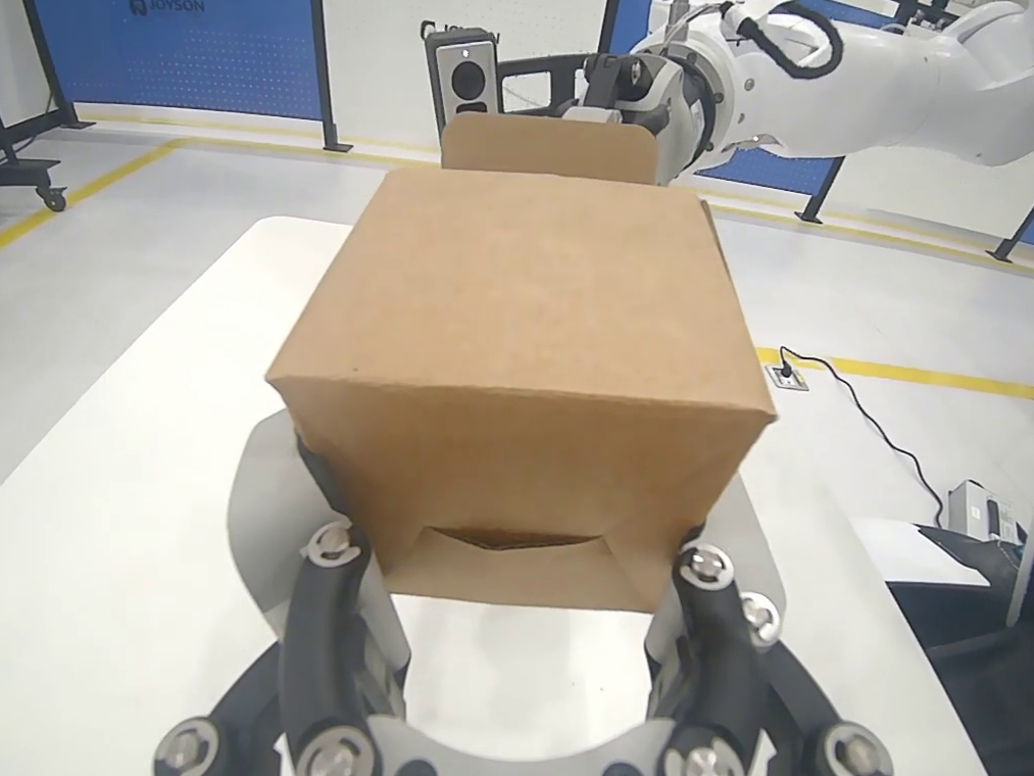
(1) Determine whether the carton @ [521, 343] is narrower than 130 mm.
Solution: Yes.
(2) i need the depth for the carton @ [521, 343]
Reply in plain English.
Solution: Estimated at 82 mm.
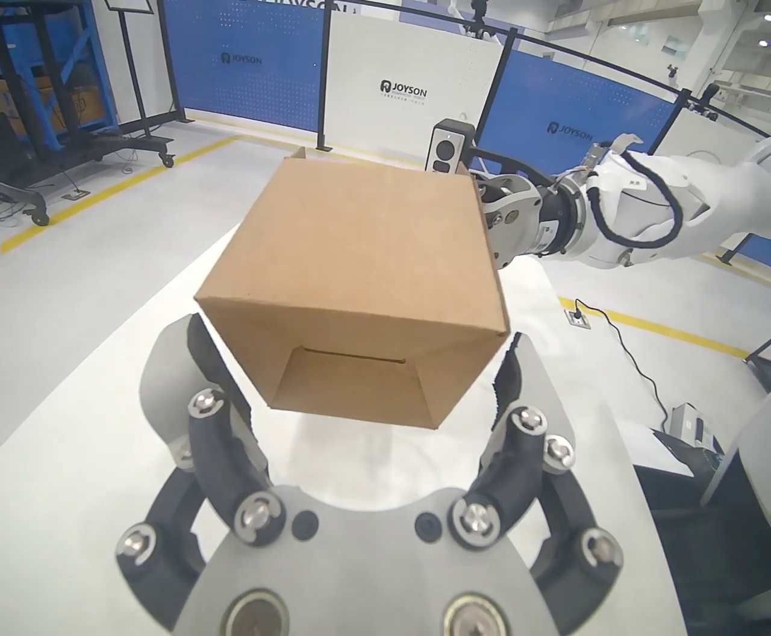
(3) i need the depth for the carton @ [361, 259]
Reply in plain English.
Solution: Estimated at 85 mm.
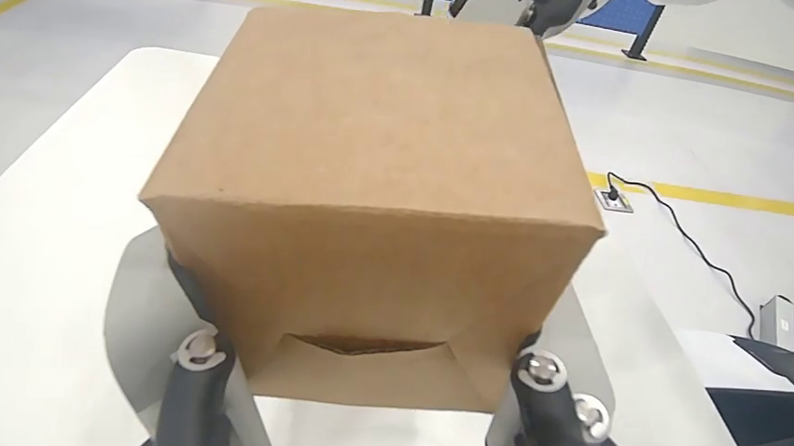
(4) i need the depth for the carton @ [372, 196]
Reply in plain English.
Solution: Estimated at 77 mm.
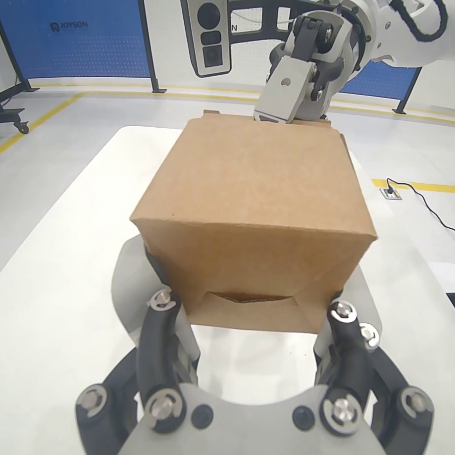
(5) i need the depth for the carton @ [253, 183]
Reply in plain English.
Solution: Estimated at 89 mm.
